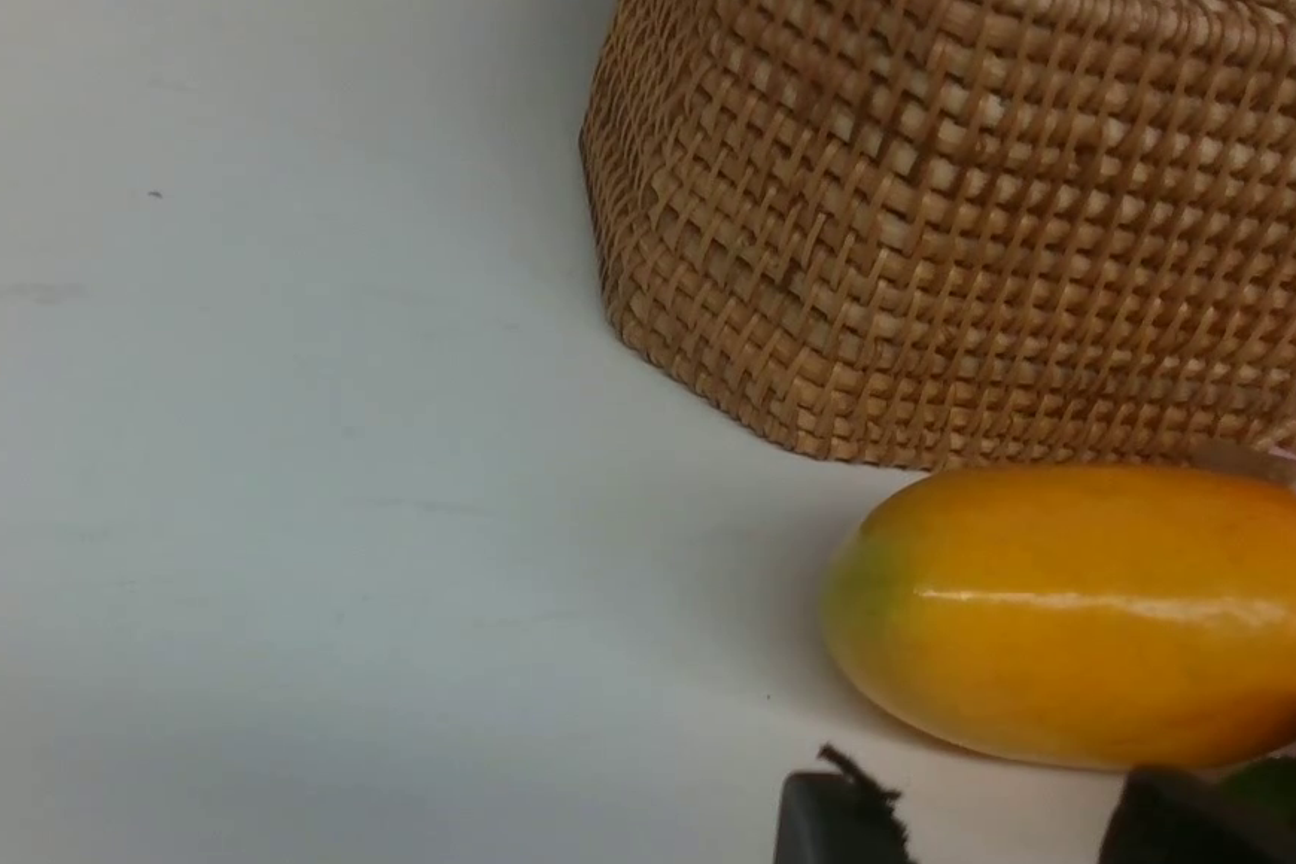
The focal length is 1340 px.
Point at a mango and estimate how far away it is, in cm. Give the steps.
Pixel: (1098, 615)
Edges: (1106, 467), (1106, 767)
Span in the image = 767 − 467 = 300 px
Real span ≈ 5.5 cm
Distance = focal length × real span / span in the image = 1340 × 5.5 / 300 = 24.6 cm
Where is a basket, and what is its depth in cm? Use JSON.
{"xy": [1006, 201], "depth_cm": 27.8}
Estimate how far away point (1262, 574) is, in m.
0.237
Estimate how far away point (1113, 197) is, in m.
0.278
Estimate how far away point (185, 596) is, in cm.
25.7
